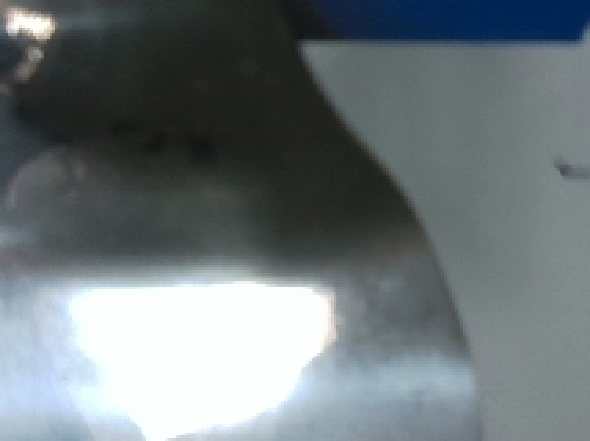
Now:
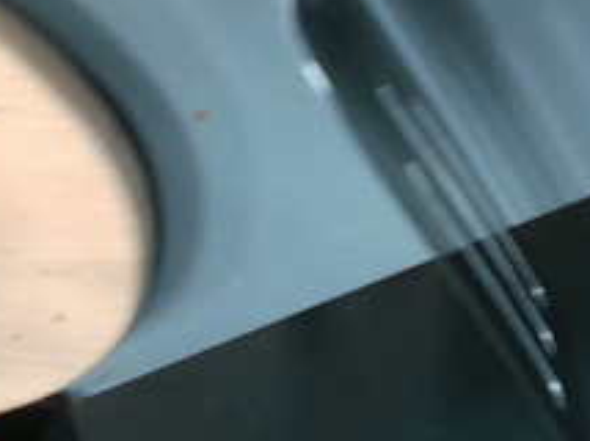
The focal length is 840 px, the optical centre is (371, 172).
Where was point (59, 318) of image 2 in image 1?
out of view
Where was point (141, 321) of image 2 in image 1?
out of view
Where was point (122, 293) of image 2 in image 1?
out of view
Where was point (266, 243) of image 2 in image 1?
out of view
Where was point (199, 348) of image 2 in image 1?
out of view
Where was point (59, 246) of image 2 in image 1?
out of view
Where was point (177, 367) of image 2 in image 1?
out of view
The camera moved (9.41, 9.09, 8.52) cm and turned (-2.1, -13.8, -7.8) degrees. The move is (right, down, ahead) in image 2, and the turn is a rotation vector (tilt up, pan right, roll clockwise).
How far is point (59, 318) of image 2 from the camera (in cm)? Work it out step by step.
In image 1: out of view, so can't triangulate
Depth by eye ≈ 16.1 cm
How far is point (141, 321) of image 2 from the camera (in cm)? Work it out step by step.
In image 1: out of view, so can't triangulate
Depth by eye ≈ 18.6 cm
